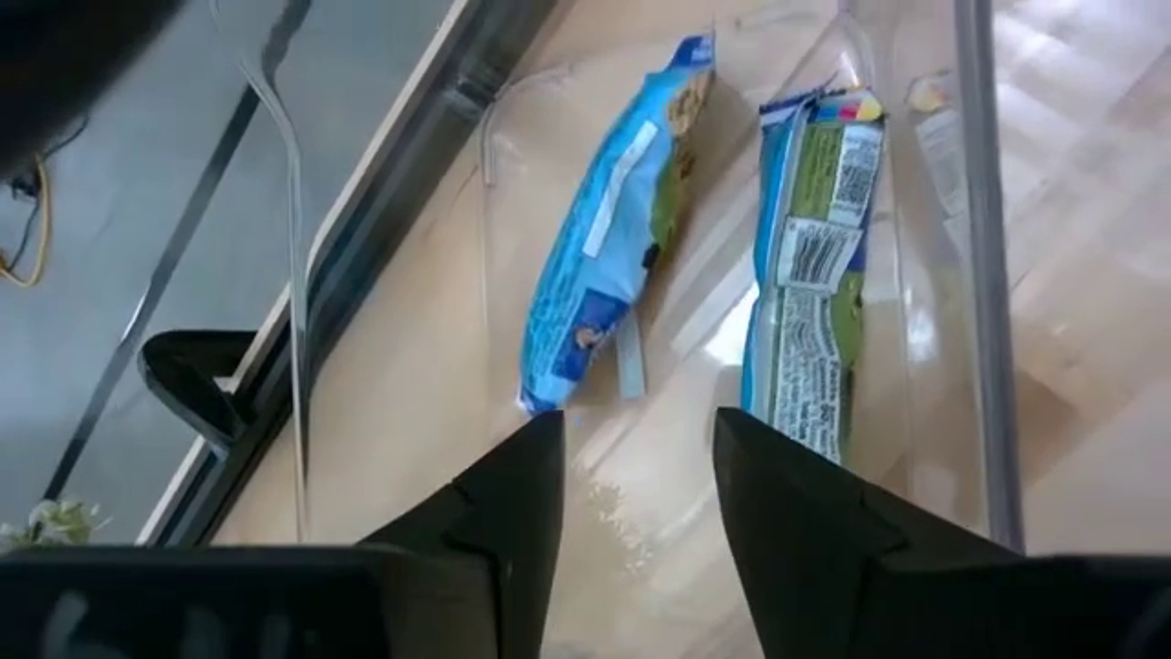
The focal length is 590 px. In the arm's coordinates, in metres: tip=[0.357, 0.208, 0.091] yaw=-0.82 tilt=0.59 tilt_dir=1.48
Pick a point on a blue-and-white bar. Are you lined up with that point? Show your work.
Blue-and-white bar: pixel (613, 238)
Where the gripper would land: (738, 415)
Error right in the image ≈ -0.034 m
Error up in the image ≈ 0.056 m
Image right, in the arm's axes = (cos(yaw), sin(yaw)) = (cos(-0.82), sin(-0.82)) = (0.682, -0.731)
Image up, in the arm's axes = (-sin(yaw), cos(yaw)) = (0.731, 0.682)
Move = error right × image right + error up × image up = -0.034 × (0.682, -0.731) + 0.056 × (0.731, 0.682) = (0.018, 0.063) m
Target = tip + move = (0.357, 0.208) + (0.018, 0.063) = (0.375, 0.271) m
Distance to move = √(0.018² + 0.063²) = 0.066 m
Lined up (within 0.02 m)? 0.066 ≥ 0.02, so no
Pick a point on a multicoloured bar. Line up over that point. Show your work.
Multicoloured bar: pixel (804, 275)
Where the gripper would land: (738, 415)
Error right in the image ≈ 0.023 m
Error up in the image ≈ 0.038 m
Image right, in the arm's axes = (cos(yaw), sin(yaw)) = (cos(-0.82), sin(-0.82)) = (0.682, -0.731)
Image up, in the arm's axes = (-sin(yaw), cos(yaw)) = (0.731, 0.682)
Move = error right × image right + error up × image up = 0.023 × (0.682, -0.731) + 0.038 × (0.731, 0.682) = (0.043, 0.009) m
Target = tip + move = (0.357, 0.208) + (0.043, 0.009) = (0.400, 0.217) m
Distance to move = √(0.043² + 0.009²) = 0.044 m
Lined up to begin with (within 0.02 m)? 0.044 ≥ 0.02, so no
